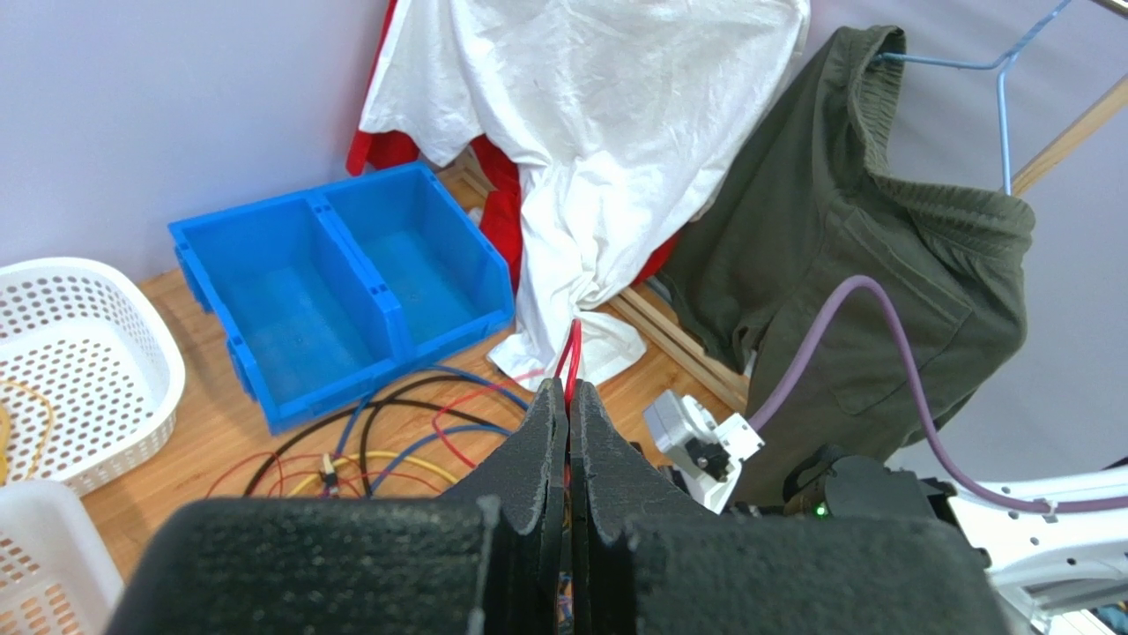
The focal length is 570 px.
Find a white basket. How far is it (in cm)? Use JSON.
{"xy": [88, 347], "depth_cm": 60.5}
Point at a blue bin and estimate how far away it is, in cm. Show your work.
Pixel: (346, 272)
Opposite edges: (307, 191), (396, 378)
Size in the image = √((396 - 307)² + (378 - 191)²) = 207 px
Real size ≈ 24.9 cm
Distance from the camera = focal length · real size / size in the image = 570 · 24.9 / 207 = 68.6 cm
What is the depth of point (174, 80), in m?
0.55
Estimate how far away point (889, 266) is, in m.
0.49
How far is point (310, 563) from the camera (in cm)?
3.1
